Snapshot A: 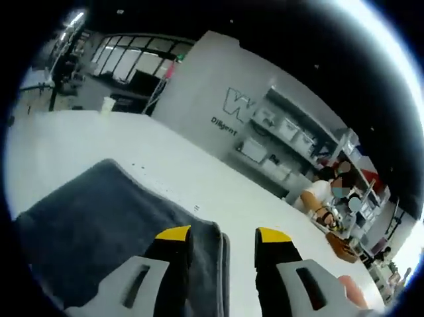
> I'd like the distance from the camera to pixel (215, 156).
268.3 cm
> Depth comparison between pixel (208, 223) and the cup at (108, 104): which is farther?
the cup at (108, 104)
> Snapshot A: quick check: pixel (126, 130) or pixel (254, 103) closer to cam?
pixel (126, 130)
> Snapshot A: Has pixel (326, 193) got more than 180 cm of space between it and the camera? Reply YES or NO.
NO
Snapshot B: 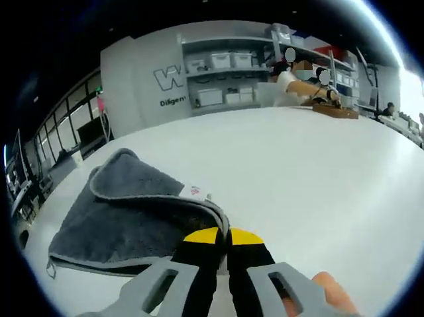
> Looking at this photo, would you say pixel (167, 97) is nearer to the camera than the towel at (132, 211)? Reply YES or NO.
NO
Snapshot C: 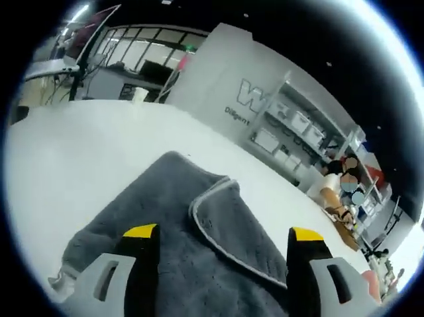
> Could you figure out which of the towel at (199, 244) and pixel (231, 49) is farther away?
pixel (231, 49)
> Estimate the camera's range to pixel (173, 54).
257.4 cm
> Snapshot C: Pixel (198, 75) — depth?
224.3 cm
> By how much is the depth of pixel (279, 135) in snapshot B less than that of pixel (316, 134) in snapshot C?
136.2 cm
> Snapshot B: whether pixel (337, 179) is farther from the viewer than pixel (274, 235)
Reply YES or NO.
YES
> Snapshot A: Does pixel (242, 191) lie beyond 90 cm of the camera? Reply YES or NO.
NO
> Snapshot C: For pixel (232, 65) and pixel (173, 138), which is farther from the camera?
pixel (232, 65)
